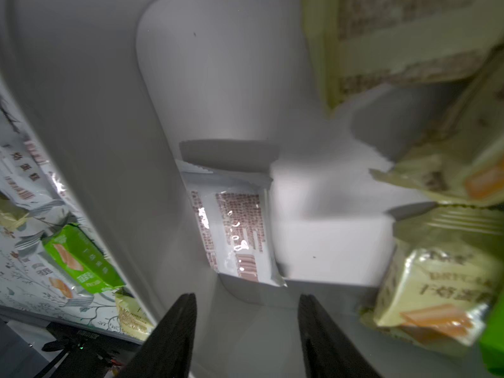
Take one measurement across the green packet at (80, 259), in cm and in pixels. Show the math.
Actual size ≈ 6.6 cm
Endpoints: (56, 233), (109, 290)
Size in pixels = sqrt((109 - 56)^2 + (290 - 233)^2) = 78 px
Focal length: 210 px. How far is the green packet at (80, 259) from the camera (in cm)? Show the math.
Distance from the camera = focal length * actual size / size in pixels = 210 * 6.6 / 78 = 17.8 cm
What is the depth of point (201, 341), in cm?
13.1
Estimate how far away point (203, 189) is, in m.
0.107
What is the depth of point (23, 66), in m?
0.061
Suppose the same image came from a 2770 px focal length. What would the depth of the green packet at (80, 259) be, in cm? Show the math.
Distance from the camera = focal length * actual size / size in pixels = 2770 * 6.6 / 78 = 234.4 cm
